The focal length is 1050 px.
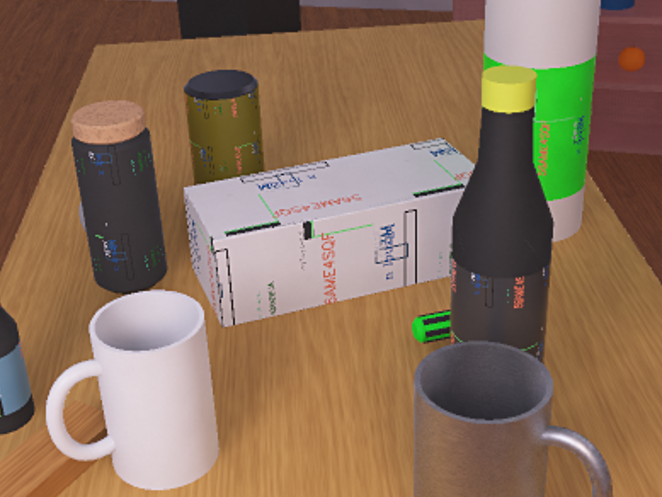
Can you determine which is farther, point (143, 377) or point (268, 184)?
point (268, 184)

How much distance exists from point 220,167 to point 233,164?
0.041 feet

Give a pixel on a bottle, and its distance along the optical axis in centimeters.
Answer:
(502, 225), 61.2 centimeters

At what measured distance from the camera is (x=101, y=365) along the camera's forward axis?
0.610 metres

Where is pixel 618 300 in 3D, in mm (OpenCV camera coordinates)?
(219, 39, 811)

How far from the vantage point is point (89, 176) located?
0.788 meters

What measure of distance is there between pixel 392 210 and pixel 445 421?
0.981 ft

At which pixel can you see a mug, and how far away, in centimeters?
(147, 390), 60.5 centimeters

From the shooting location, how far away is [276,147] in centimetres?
108.7

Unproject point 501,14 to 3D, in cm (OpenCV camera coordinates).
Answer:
(13.1, -18.0, 81.2)

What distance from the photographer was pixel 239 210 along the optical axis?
79.9 cm

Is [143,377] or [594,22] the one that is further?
[594,22]

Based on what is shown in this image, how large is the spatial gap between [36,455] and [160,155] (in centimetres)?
49.0

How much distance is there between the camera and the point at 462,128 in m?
1.109

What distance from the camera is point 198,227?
0.808 m

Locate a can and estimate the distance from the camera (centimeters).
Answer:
[223, 125], 90.2 centimeters

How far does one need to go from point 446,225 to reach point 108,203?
0.866 ft

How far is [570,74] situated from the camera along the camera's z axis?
0.820 meters

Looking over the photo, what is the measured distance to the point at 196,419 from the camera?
631 millimetres
